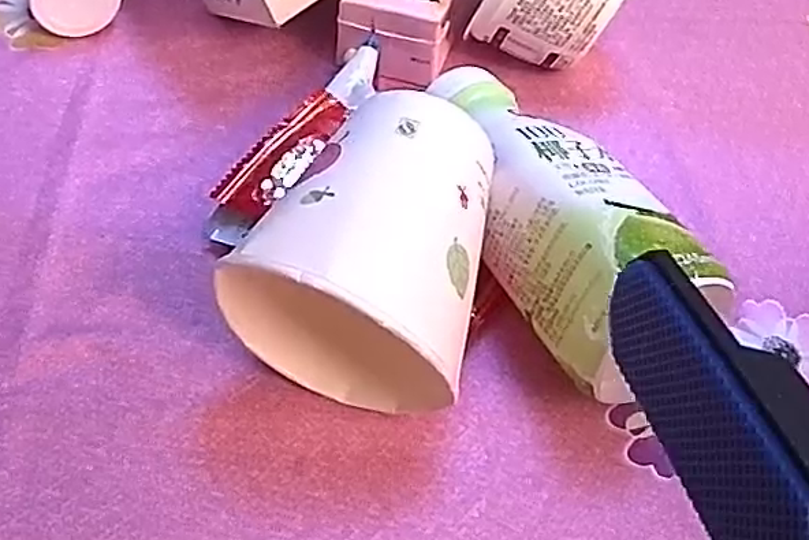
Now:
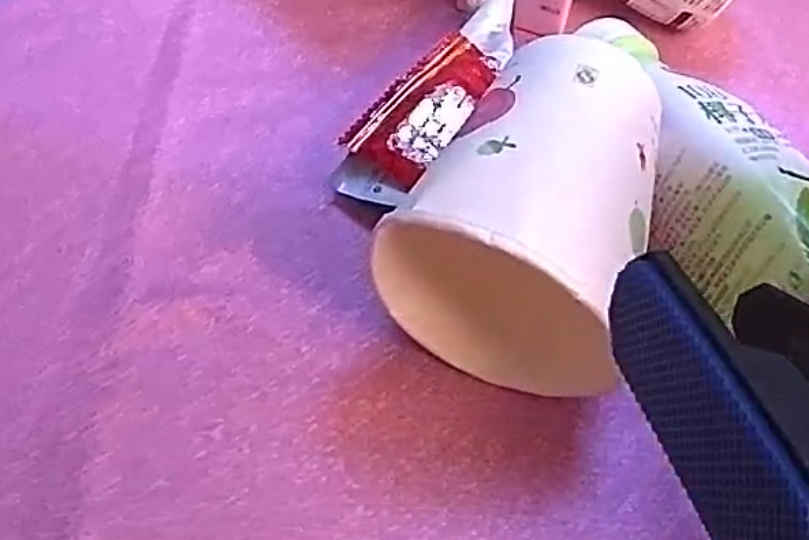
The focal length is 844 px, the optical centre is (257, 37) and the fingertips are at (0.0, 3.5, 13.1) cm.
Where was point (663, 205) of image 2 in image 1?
[501, 238]
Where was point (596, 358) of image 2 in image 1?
[429, 379]
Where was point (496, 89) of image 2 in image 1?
[333, 144]
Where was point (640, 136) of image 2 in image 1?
[461, 179]
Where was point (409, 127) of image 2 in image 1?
[271, 179]
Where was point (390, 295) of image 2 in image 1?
[241, 329]
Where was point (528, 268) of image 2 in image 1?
[339, 303]
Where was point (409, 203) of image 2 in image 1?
[241, 248]
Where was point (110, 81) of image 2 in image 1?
[17, 147]
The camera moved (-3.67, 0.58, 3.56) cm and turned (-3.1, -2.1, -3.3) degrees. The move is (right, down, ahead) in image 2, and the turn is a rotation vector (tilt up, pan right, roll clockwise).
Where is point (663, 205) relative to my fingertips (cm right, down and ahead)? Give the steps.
Match in image 1: (501, 238)
Lens distortion: too large to triangulate
Estimated depth ≈ 23.0 cm
Right of the camera ≈ 12.3 cm
Down from the camera ≈ 5.1 cm
From the fingertips = (right, down, depth) − fingertips = (12.3, 5.1, 23.0) − (0.0, 3.5, 13.1) = (12.3, 1.6, 9.9) cm
Between the fingers? no
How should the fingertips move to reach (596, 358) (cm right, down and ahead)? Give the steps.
Match in image 1: (429, 379)
Lens distortion: too large to triangulate
Estimated depth ≈ 19.4 cm
Right of the camera ≈ 8.8 cm
Down from the camera ≈ 8.3 cm
From the fingertips = (right, down, depth) − fingertips = (8.8, 8.3, 19.4) − (0.0, 3.5, 13.1) = (8.8, 4.8, 6.3) cm
Between the fingers? no
